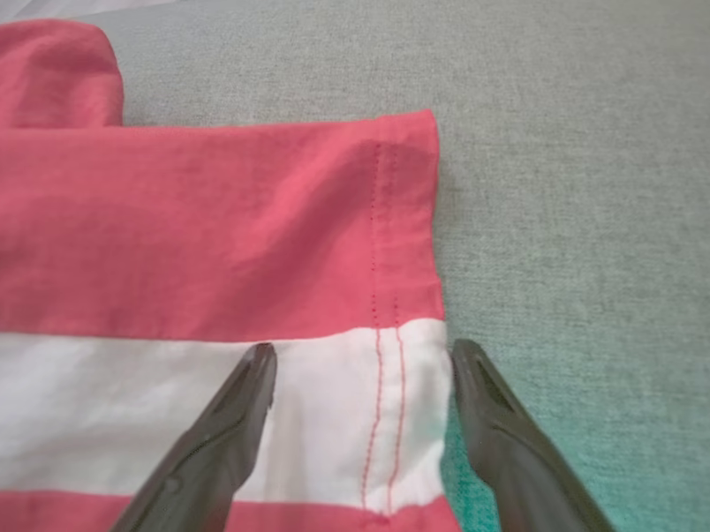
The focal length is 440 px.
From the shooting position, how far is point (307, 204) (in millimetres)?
128

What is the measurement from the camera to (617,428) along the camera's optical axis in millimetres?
99

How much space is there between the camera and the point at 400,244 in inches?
5.12

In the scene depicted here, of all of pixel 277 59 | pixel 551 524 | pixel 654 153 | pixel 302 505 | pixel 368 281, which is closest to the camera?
pixel 551 524

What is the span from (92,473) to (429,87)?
17.7 centimetres

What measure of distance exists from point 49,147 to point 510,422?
12.9cm

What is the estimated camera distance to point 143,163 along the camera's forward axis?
0.12m

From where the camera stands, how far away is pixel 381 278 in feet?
0.41

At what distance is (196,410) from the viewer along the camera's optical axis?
0.10 metres

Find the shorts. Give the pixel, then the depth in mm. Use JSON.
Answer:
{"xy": [100, 233], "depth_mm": 110}

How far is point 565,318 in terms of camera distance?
0.12 m

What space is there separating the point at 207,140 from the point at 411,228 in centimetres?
6.4

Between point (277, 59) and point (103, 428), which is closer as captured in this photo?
point (103, 428)

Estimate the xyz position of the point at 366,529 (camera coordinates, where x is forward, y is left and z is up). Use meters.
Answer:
(0.088, -0.002, -0.057)

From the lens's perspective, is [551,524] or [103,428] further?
[103,428]

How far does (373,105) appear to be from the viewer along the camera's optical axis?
0.18 metres

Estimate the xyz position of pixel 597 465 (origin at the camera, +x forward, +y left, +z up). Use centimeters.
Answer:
(9.5, -5.6, -4.6)

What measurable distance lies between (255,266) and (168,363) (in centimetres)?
3.3
